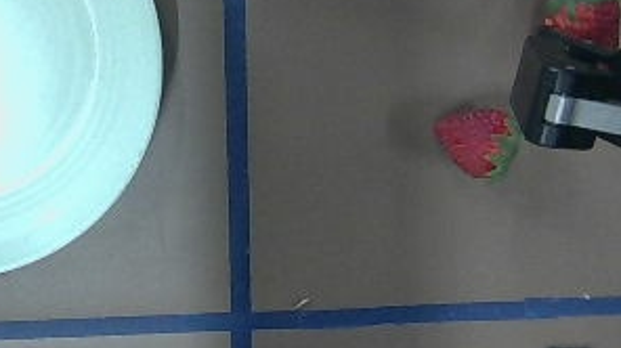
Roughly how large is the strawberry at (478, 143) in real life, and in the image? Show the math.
Actual span ~ 3.3 cm
Opposite edges: (441, 143), (519, 143)
Span in the image = 519 - 441 = 78 px
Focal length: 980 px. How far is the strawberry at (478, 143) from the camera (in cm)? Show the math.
Depth = focal length * actual span / span in the image = 980 * 3.3 / 78 = 41.5 cm
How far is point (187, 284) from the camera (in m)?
0.47
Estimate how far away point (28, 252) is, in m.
0.44
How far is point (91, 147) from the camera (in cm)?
43.8
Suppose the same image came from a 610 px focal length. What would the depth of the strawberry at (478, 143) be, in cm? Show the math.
Depth = focal length * actual span / span in the image = 610 * 3.3 / 78 = 25.8 cm
